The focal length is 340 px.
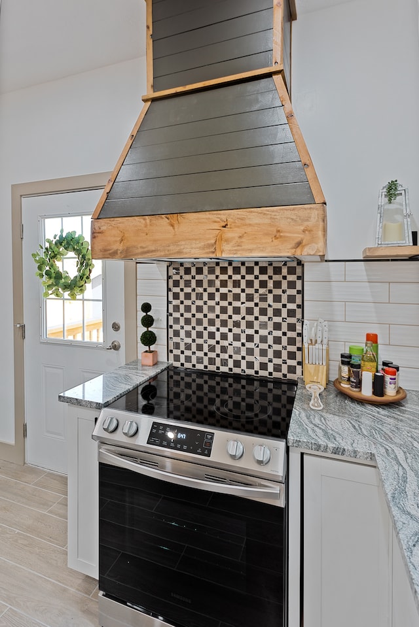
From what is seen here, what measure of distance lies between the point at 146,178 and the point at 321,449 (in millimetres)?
1286

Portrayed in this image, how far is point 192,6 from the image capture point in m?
1.51

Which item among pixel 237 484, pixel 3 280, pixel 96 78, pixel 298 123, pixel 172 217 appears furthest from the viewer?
pixel 3 280

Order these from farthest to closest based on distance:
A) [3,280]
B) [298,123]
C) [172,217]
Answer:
[3,280]
[298,123]
[172,217]

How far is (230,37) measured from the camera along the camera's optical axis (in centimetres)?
145

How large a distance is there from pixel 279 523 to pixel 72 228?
2188 mm

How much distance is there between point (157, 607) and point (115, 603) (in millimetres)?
209

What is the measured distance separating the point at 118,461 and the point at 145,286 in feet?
3.61

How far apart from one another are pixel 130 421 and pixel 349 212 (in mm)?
1429

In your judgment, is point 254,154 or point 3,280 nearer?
point 254,154

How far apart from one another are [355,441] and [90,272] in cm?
196

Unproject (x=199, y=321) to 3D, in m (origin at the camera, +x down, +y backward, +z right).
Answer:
(0.05, -2.01, -0.06)

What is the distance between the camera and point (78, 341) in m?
2.46

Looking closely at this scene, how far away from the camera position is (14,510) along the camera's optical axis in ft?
7.08

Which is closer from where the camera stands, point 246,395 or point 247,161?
point 247,161

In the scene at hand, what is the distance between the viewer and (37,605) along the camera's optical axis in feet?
5.06

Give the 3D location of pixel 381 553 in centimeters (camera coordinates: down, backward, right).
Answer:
(76, -108, 55)

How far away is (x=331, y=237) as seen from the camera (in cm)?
175

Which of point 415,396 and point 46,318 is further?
point 46,318

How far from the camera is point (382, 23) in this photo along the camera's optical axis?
63.9 inches

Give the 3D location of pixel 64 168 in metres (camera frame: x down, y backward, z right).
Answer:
(-1.02, -2.40, -1.02)

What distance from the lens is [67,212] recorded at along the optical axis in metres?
2.40

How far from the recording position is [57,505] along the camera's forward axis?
7.25 ft
